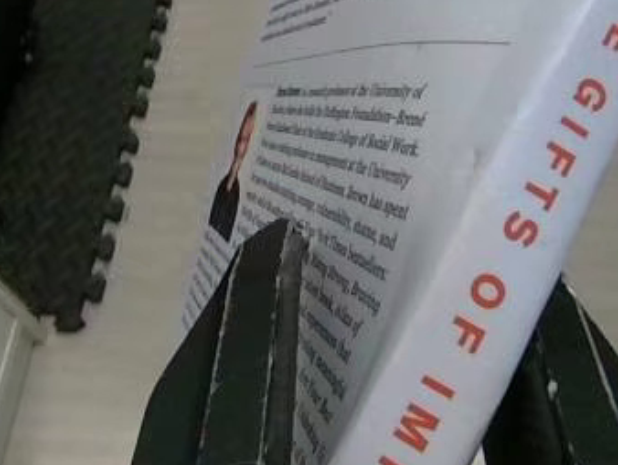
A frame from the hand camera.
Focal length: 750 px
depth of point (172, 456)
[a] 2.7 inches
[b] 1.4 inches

a

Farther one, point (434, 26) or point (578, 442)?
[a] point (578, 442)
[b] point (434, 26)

b

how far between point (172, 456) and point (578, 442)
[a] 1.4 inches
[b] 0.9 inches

a

